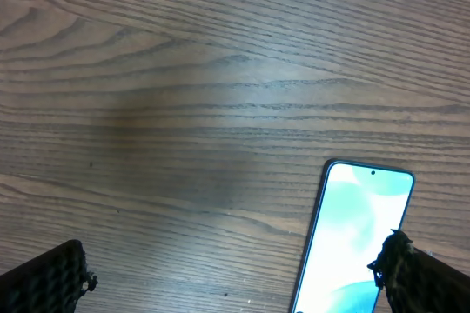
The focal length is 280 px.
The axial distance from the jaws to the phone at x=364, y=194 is 122 millimetres.
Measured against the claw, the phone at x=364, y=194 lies right.
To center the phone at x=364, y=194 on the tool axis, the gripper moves 112 millimetres right and 55 millimetres down.
